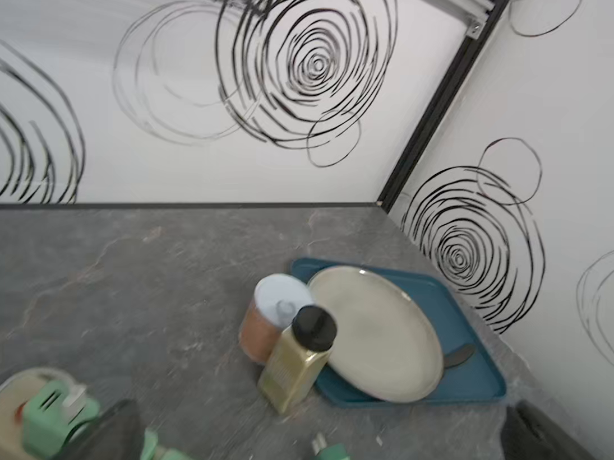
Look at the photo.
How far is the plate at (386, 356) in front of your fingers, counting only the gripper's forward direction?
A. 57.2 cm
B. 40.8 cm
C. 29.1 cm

C.

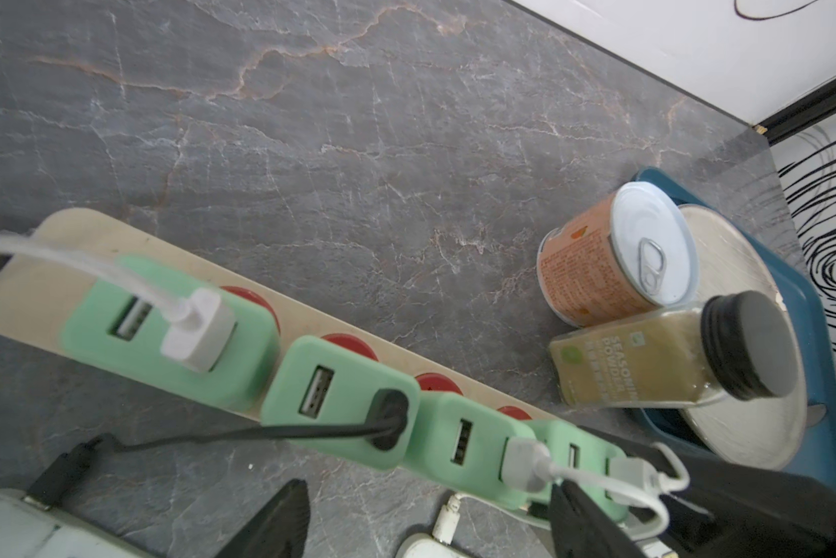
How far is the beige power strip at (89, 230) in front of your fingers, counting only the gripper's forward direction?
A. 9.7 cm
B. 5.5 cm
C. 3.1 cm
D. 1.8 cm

B.

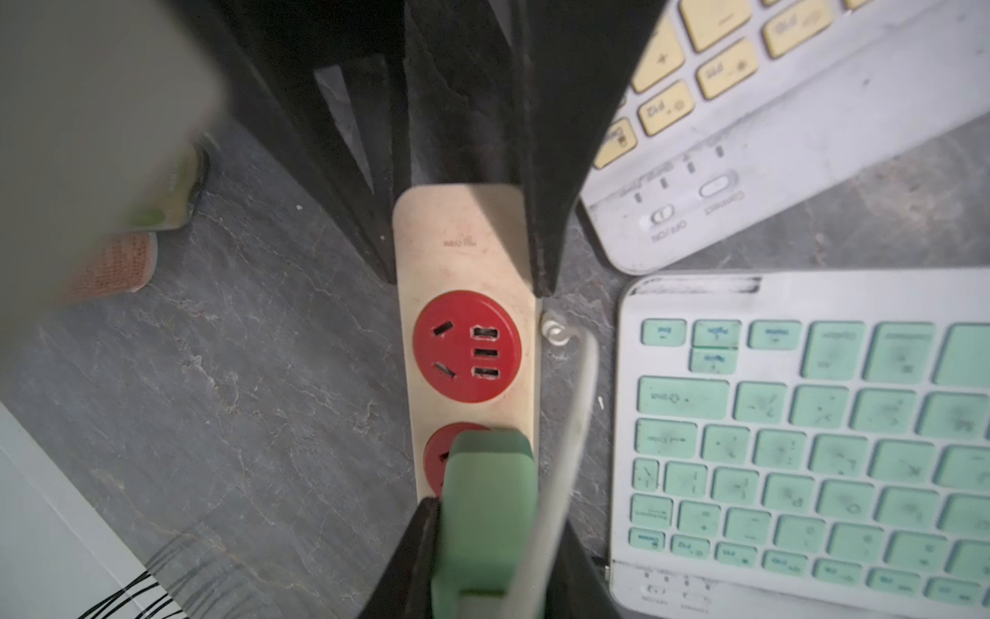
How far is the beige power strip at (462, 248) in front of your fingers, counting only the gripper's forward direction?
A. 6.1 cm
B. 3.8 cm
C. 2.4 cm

B.

